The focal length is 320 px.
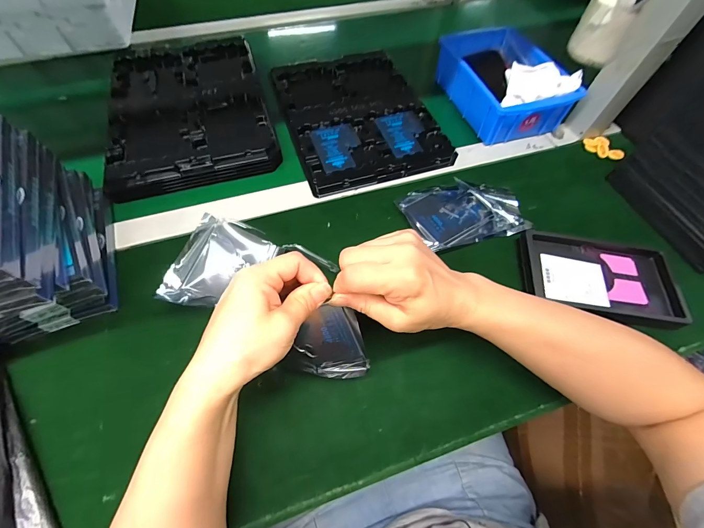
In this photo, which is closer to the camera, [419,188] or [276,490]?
[276,490]

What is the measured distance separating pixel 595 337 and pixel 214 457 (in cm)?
30.3

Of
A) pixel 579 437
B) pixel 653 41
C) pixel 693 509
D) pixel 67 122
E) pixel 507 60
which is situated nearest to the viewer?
pixel 693 509

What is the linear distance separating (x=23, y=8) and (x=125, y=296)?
0.525 m

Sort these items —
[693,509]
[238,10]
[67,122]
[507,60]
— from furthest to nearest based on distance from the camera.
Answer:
[238,10] > [67,122] > [507,60] > [693,509]

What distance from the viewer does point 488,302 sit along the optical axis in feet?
0.846

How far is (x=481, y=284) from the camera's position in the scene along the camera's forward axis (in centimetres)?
27.1

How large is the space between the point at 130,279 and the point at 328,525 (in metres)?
0.426

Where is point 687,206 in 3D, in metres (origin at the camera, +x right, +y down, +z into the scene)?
(0.392, -0.067, 0.373)

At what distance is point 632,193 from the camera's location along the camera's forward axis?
16.91 inches

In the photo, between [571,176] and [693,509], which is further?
[571,176]

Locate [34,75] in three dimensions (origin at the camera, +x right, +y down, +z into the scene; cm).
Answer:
(-59.2, -35.1, 59.5)

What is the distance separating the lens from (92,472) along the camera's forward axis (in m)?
0.269

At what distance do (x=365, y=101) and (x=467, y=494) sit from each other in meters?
0.604

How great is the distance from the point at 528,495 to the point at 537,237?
15.05 inches

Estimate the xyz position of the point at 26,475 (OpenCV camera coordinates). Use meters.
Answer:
(-0.266, 0.173, 0.261)

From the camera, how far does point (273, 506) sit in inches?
10.16

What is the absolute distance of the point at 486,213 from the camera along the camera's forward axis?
40.0 centimetres

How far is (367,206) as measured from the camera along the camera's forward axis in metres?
0.412

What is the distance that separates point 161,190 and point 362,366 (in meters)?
0.348

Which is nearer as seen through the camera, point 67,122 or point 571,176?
point 571,176

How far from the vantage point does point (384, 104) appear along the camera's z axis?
20.04 inches

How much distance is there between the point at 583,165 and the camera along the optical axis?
470 mm
